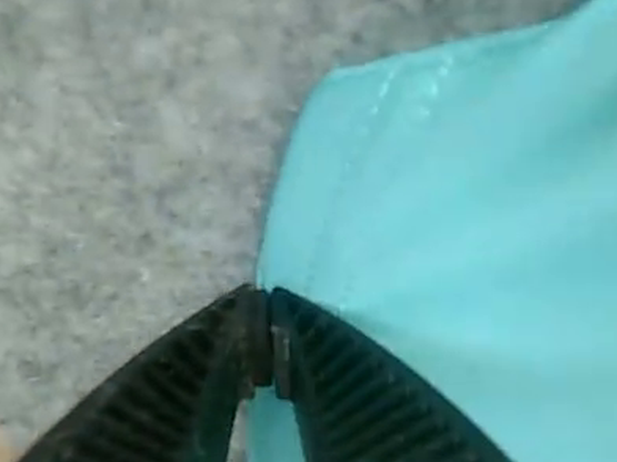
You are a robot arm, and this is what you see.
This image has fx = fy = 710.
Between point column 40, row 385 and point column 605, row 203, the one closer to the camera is point column 605, row 203.
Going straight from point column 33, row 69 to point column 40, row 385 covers 0.060 meters.
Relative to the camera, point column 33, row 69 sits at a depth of 0.104 meters.
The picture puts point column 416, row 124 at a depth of 0.107 meters.
